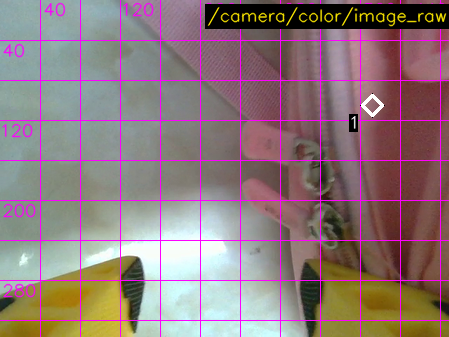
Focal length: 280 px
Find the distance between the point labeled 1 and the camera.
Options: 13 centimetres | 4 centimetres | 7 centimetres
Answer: 7 centimetres
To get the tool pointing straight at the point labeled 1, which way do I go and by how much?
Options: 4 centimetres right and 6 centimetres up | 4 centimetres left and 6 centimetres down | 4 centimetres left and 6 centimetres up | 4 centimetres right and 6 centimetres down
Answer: 4 centimetres right and 6 centimetres up
